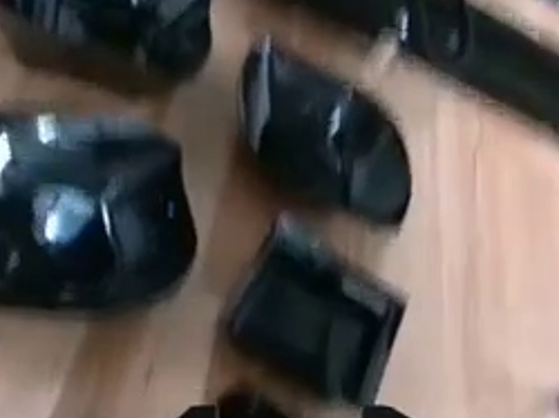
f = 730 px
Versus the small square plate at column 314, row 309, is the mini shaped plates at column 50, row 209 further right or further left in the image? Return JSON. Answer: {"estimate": "left"}
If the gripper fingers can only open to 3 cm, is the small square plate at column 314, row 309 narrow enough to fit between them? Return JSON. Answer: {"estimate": false}
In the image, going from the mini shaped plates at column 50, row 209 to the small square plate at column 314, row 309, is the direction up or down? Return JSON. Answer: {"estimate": "down"}
